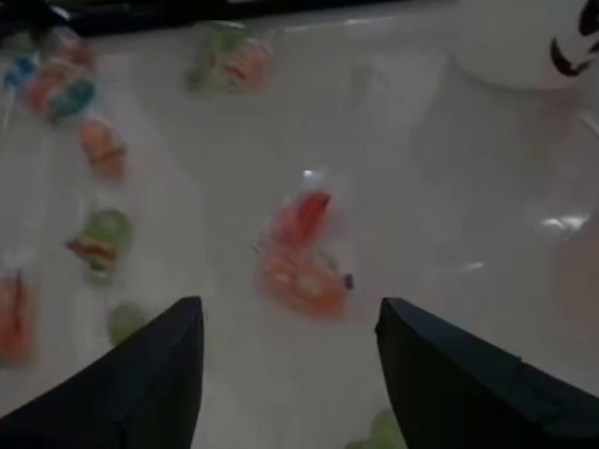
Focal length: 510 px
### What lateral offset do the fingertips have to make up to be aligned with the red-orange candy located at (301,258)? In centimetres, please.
right by 1.7 cm

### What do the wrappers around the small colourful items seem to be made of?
Clear plastic

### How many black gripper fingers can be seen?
Two

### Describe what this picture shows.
A dim, blurry view of two black gripper fingers above a pale surface scattered with small red, orange and green wrapped items that look like candies, with part of a white object with black markings at the top right.

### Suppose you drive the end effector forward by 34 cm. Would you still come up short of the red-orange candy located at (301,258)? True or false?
false

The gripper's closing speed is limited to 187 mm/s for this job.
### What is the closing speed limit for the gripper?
The gripper's closing speed limit is 187 mm/s.

